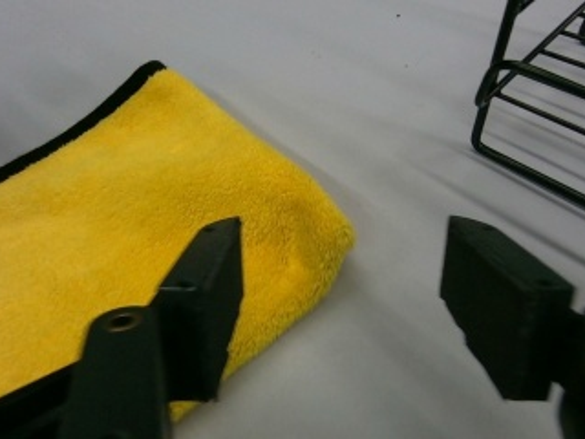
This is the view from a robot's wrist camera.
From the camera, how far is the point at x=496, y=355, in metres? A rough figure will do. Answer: It's roughly 0.08 m from the lens.
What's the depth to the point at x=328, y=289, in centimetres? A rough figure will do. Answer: That's 15 cm.
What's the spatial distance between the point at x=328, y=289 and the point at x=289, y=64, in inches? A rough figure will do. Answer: 6 in
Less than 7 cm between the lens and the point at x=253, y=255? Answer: no
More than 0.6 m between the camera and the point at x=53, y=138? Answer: no
